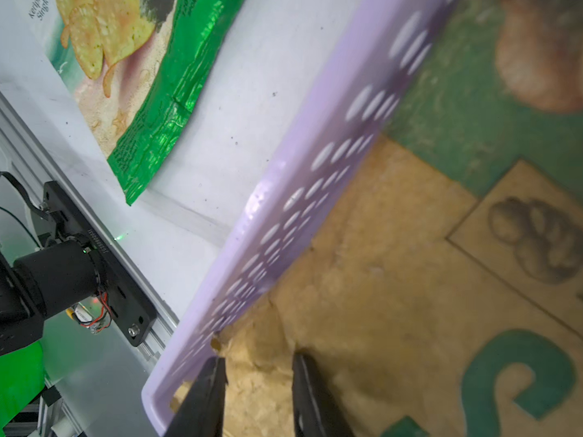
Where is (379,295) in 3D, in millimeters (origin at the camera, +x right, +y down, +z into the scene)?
(28, 23, 93)

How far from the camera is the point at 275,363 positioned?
105 mm

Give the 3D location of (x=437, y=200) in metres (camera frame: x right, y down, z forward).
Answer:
(0.043, -0.005, 0.089)

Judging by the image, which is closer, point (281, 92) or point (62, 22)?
point (281, 92)

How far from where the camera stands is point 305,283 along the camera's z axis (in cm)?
10.4

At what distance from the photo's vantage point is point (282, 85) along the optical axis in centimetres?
13.6

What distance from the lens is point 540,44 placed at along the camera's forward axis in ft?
0.231

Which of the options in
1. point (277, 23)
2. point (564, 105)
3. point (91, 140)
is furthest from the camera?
point (91, 140)

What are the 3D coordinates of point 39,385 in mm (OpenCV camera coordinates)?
(-537, 333, 522)

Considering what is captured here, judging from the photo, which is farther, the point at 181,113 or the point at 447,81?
the point at 181,113

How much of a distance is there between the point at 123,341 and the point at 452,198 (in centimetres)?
35.9

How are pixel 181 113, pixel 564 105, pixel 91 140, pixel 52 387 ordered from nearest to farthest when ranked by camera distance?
pixel 564 105 → pixel 181 113 → pixel 91 140 → pixel 52 387

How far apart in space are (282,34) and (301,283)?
0.108 m

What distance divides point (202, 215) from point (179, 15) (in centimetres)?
11.1

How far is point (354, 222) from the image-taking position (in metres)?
0.098

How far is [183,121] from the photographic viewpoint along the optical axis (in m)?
0.167

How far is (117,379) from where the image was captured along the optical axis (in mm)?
342

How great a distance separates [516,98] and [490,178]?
19mm

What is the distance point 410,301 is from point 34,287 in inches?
12.01

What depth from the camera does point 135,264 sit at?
9.94 inches

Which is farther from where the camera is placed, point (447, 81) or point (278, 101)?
point (278, 101)

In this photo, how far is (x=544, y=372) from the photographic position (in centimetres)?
8.3

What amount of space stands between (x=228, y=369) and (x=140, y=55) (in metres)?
0.180
